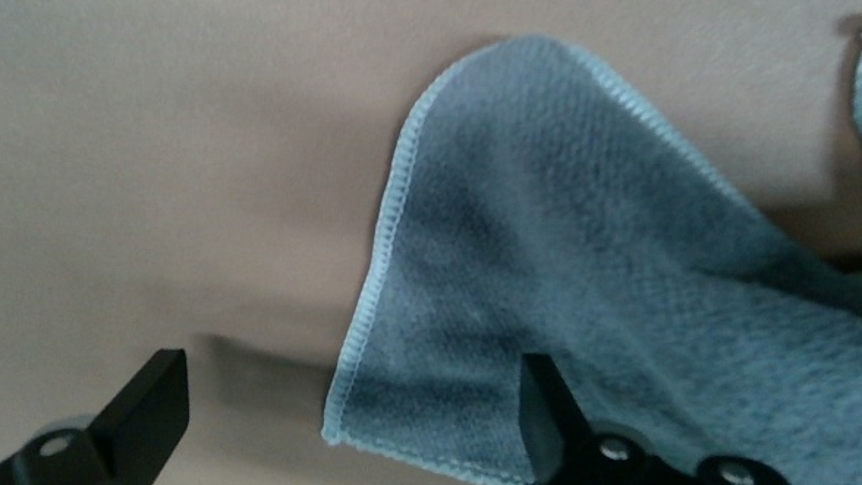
Operator: Is the towel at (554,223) less than 0.1 metres from the gripper's fingertips?
Robot: Yes.
